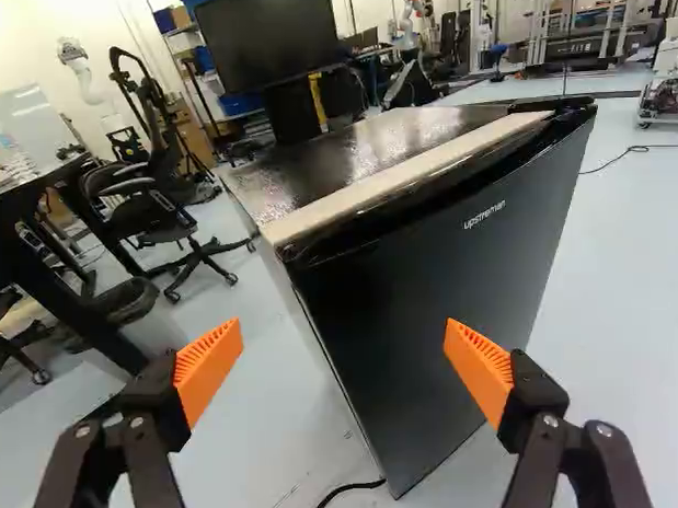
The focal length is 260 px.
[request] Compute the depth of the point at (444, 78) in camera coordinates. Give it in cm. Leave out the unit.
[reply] 706.5
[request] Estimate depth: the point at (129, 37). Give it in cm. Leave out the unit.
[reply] 367.8
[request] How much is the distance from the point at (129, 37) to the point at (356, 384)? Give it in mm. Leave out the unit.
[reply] 5429
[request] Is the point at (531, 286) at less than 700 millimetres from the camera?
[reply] Yes
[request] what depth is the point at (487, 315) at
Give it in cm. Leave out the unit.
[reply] 43.1
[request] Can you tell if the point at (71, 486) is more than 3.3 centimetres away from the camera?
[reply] Yes
